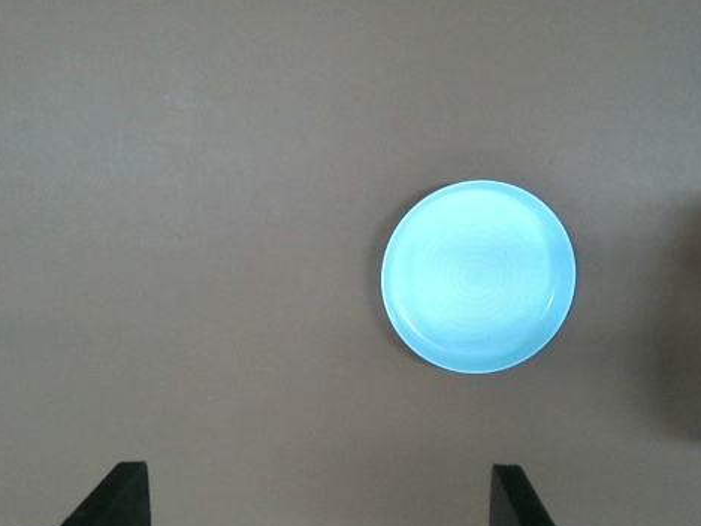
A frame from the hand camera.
(1) The blue plate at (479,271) closer than 22 cm to the fingertips? True or false?
Solution: false
